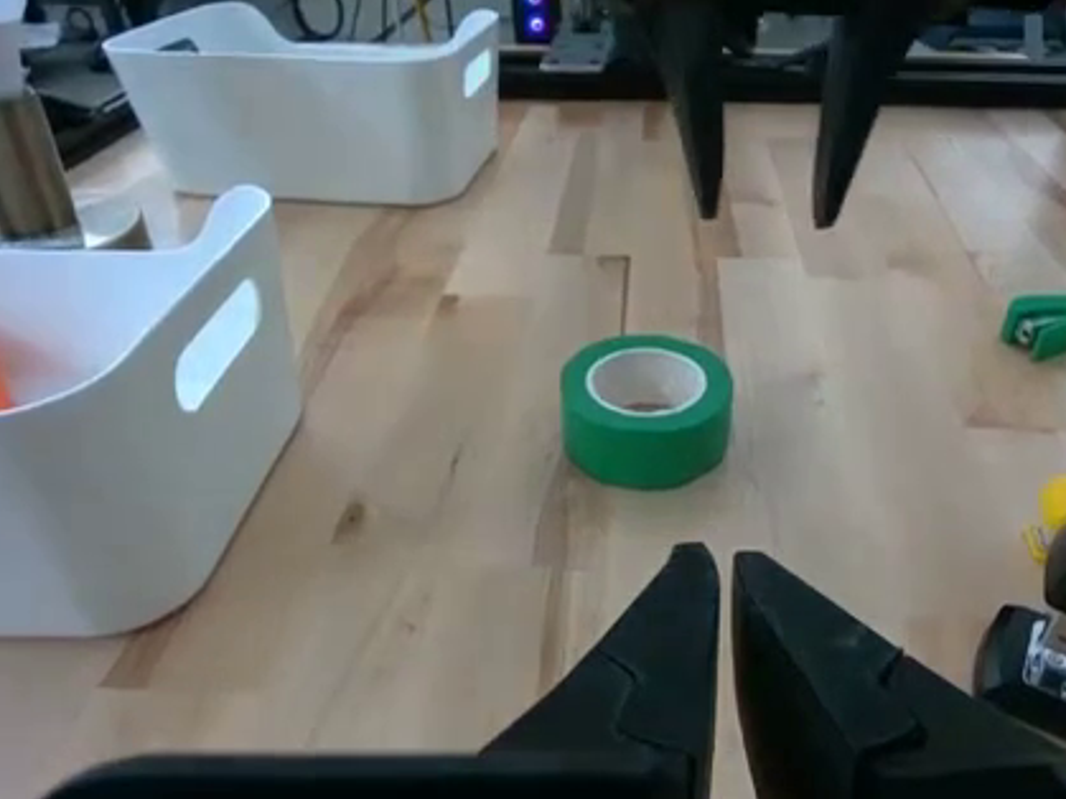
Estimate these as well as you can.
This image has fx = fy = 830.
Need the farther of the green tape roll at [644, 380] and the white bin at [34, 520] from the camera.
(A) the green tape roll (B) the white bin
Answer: (A) the green tape roll
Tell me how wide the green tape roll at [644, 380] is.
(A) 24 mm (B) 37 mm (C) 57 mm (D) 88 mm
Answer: (C) 57 mm
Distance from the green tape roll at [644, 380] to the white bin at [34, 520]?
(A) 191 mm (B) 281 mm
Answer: (A) 191 mm
